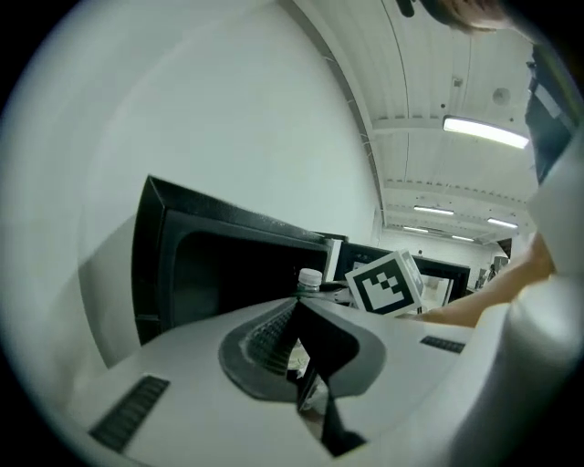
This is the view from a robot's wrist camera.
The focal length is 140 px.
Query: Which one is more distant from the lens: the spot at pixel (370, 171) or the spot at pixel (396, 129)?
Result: Between the spot at pixel (370, 171) and the spot at pixel (396, 129), the more distant from the lens is the spot at pixel (370, 171).
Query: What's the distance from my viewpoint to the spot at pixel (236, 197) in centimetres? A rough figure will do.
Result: The range from the camera to the spot at pixel (236, 197) is 49 centimetres.
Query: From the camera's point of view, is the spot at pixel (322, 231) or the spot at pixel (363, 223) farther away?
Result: Of the spot at pixel (363, 223) and the spot at pixel (322, 231), the camera is farther from the spot at pixel (363, 223).
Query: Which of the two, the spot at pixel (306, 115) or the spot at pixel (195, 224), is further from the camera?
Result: Of the spot at pixel (306, 115) and the spot at pixel (195, 224), the more remote from the camera is the spot at pixel (306, 115).
